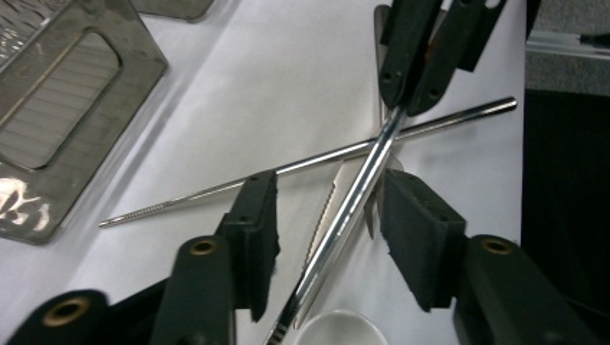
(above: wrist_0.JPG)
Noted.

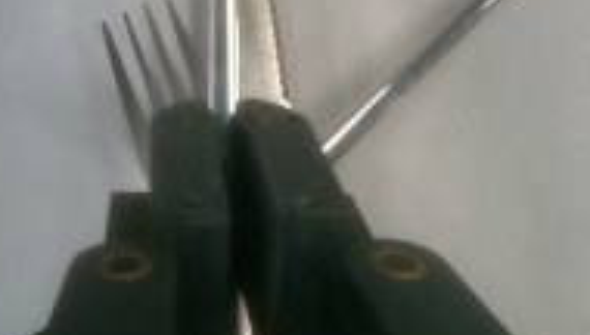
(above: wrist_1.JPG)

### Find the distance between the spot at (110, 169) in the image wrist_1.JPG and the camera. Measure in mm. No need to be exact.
About 170 millimetres.

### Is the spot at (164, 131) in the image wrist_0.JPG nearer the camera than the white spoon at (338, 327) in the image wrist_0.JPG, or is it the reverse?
The white spoon at (338, 327) in the image wrist_0.JPG is closest.

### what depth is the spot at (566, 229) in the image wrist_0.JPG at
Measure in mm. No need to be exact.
Close to 205 millimetres.

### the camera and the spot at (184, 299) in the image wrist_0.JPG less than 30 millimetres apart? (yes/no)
no

